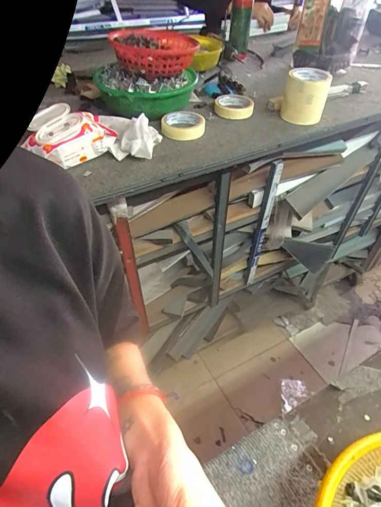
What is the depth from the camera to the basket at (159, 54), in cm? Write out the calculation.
Edge pixels: (107, 38), (199, 47)
Real size across the line of sight ≈ 20.2 cm
Size in the image = √((199 − 107)² + (47 − 38)²) = 92 px
Focal length ≈ 340 px
Distance from the camera = focal length × real size / size in the image = 340 × 20.2 / 92 = 74.7 cm
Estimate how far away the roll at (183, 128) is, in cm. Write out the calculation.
Edge pixels: (160, 126), (205, 126)
Real size across the line of sight ≈ 9.9 cm
Size in the image = 205 − 160 = 45 px
Distance from the camera = focal length × real size / size in the image = 340 × 9.9 / 45 = 74.8 cm
